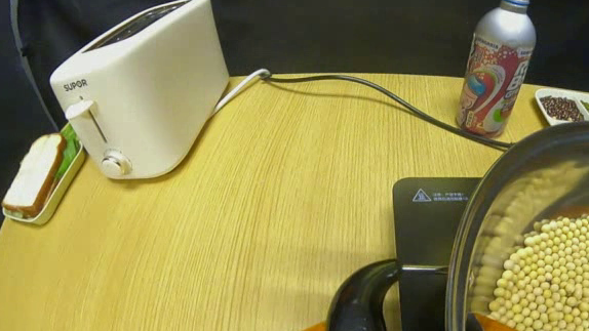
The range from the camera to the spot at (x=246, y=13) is 462 millimetres.
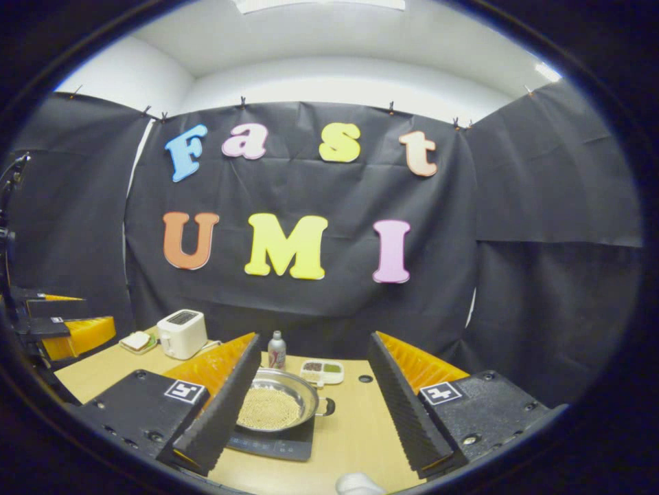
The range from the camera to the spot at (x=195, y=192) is 971 millimetres.
